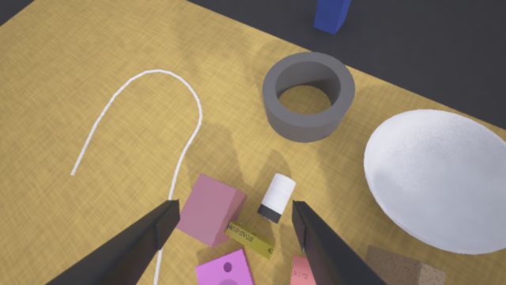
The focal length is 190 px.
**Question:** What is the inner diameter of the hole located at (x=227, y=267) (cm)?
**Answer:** 1.0

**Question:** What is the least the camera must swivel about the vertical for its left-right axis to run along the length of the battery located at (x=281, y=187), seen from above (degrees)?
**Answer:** 62

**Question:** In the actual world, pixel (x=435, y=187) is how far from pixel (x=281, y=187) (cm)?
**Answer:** 16.7

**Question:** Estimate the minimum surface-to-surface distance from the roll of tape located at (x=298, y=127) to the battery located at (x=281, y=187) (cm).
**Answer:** 5.1

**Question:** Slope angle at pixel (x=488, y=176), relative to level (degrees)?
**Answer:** 50

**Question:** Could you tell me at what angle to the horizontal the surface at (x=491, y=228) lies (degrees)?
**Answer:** 58

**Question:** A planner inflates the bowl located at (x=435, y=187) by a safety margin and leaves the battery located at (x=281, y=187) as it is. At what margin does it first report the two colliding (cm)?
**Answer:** 7.1

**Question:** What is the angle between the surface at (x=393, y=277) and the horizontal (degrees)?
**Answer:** 90

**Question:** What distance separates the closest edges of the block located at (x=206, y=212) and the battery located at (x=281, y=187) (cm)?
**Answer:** 2.0

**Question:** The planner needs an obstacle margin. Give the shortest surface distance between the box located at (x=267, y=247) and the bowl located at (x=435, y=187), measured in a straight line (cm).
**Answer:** 10.6

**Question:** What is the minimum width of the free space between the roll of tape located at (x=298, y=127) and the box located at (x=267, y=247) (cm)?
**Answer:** 12.0

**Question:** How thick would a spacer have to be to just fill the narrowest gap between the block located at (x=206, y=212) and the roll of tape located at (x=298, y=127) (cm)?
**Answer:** 9.0

